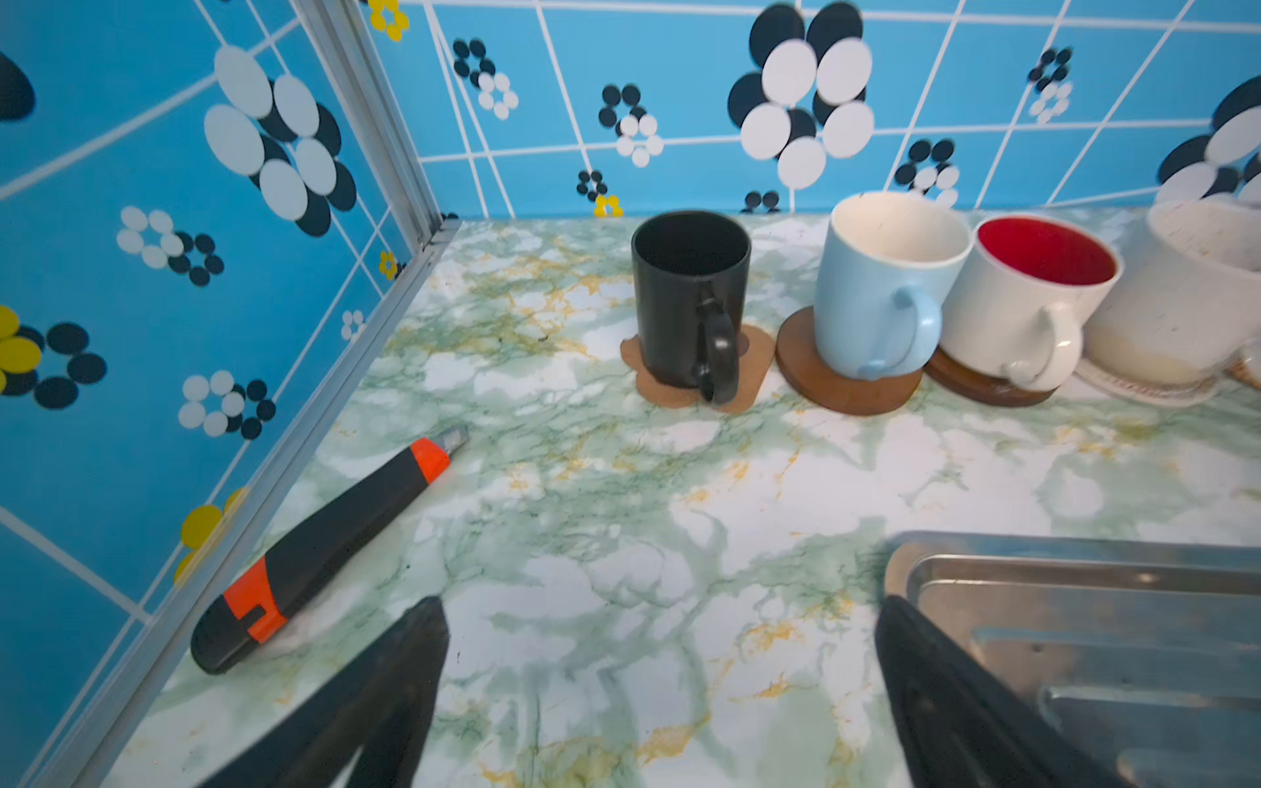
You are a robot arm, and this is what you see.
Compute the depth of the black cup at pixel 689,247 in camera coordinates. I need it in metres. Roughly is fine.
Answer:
0.33
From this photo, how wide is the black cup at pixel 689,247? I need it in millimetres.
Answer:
72
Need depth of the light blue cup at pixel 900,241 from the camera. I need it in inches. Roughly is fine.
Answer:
12
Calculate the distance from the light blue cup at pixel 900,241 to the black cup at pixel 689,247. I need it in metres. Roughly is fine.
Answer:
0.15
